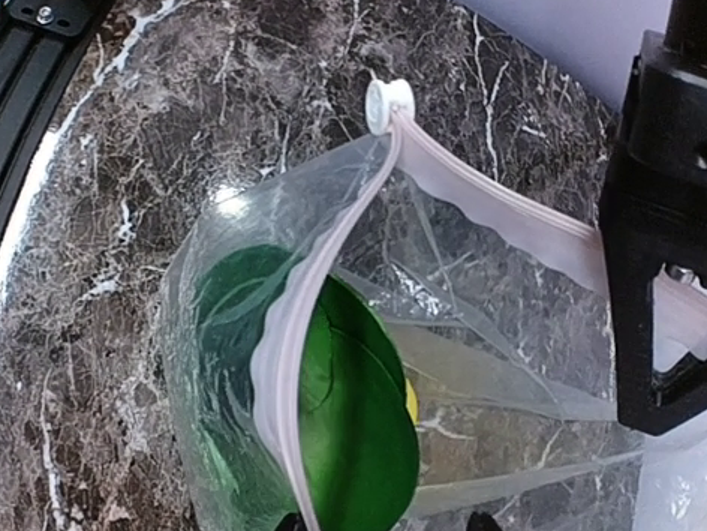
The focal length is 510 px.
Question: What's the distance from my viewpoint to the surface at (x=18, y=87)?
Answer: 12.4 inches.

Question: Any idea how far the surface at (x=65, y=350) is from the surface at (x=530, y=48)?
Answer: 24.2 inches.

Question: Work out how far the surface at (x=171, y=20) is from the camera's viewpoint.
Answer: 15.1 inches.

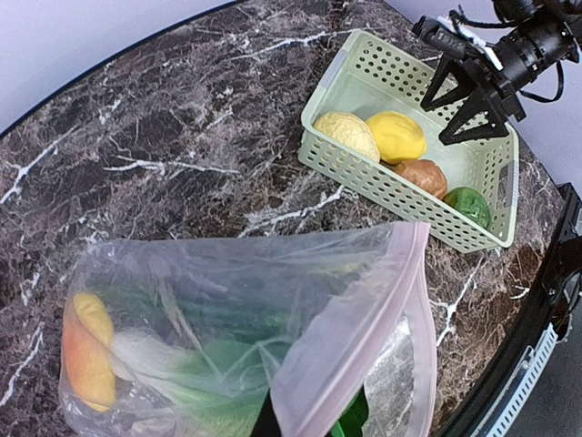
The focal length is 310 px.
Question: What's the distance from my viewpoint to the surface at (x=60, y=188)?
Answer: 12.6 inches.

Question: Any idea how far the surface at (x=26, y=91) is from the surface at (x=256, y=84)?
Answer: 13.9 inches.

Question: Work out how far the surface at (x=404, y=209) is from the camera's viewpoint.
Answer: 14.2 inches.

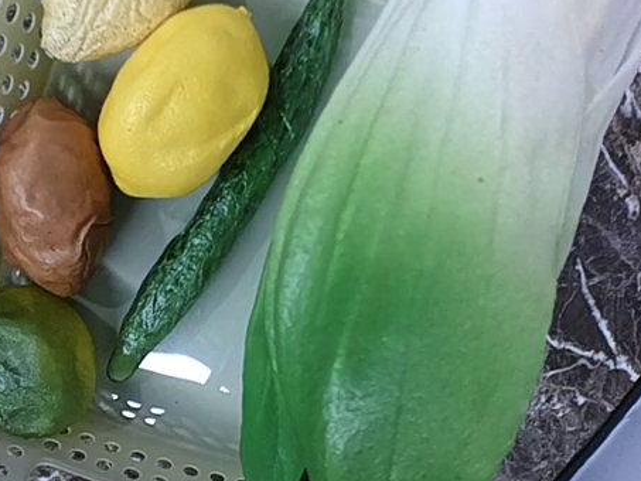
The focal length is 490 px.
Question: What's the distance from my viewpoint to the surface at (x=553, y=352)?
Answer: 11.0 inches.

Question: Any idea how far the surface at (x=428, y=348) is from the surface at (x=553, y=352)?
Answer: 10.2 inches.

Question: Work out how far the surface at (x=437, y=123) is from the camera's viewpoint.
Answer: 2.5 inches.

